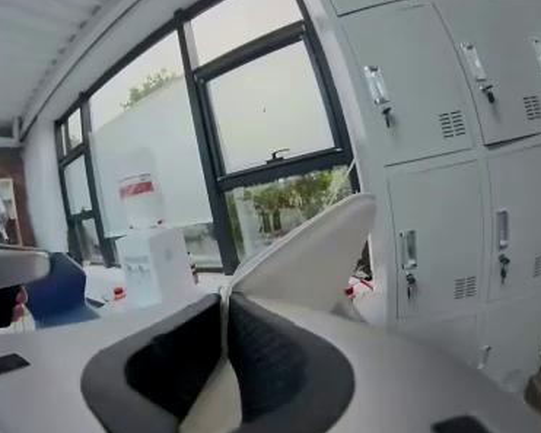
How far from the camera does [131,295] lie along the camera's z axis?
1195 millimetres

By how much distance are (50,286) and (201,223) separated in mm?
1210

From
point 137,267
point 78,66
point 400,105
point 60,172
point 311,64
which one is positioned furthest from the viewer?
point 60,172

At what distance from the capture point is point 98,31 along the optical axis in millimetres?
1240

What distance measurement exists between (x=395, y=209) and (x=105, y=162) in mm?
2689

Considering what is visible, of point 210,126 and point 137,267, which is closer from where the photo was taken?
point 137,267

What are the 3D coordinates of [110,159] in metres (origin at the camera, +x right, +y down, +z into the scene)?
(-1.767, -0.599, 1.985)

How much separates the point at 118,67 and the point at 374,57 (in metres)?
2.565

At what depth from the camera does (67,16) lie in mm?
1014

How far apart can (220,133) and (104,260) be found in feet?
7.176

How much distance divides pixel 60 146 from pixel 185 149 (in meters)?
2.602

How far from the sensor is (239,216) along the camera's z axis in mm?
1688

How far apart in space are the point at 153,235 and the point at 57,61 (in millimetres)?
2693

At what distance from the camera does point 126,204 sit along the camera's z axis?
110.2 cm

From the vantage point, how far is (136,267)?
1115 millimetres

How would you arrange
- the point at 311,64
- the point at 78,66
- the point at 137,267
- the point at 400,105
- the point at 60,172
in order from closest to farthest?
the point at 400,105
the point at 137,267
the point at 311,64
the point at 78,66
the point at 60,172

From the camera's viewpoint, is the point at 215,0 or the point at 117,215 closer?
the point at 215,0

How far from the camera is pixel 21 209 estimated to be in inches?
92.14

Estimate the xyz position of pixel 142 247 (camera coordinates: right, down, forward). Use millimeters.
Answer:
(-678, 184, 1065)

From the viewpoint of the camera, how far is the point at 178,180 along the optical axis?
1730 millimetres

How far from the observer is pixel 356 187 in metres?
1.350

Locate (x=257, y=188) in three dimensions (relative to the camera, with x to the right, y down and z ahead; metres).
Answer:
(-0.092, -0.199, 1.596)

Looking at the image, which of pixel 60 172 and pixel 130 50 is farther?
pixel 60 172
